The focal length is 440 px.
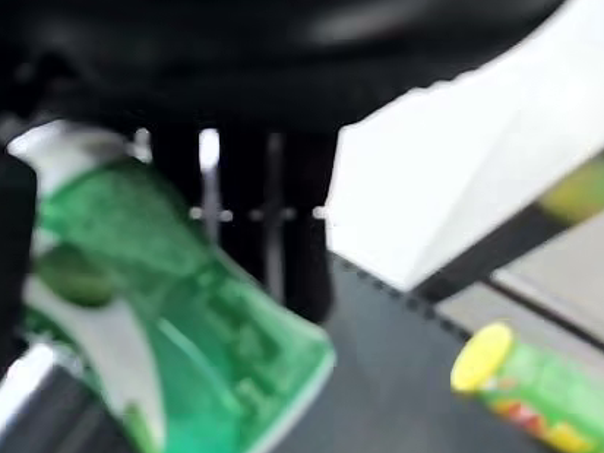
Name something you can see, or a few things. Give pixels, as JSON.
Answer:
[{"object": "green cup", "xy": [168, 351]}, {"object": "dark shelf", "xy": [386, 439]}, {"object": "white panel", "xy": [474, 176]}, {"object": "yellow lid", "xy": [483, 358]}]

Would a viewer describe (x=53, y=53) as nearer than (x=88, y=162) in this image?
Yes

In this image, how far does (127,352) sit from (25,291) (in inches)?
0.78

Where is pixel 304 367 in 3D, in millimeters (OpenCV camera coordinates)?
(0, 26, 81)

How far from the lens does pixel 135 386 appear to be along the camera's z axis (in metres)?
0.073

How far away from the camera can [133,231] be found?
3.06 inches

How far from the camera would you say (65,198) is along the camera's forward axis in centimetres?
7.5

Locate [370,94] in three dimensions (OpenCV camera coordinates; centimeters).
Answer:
(1.0, -2.0, 6.8)

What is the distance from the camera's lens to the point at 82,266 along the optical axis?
0.237ft

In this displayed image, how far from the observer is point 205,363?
7.5cm

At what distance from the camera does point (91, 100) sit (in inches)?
2.53

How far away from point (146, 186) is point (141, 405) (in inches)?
1.59

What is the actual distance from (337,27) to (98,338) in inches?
2.41

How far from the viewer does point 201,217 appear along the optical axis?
0.117 metres

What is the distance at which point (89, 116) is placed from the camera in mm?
74

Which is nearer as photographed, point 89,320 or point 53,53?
point 53,53

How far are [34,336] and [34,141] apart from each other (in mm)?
37
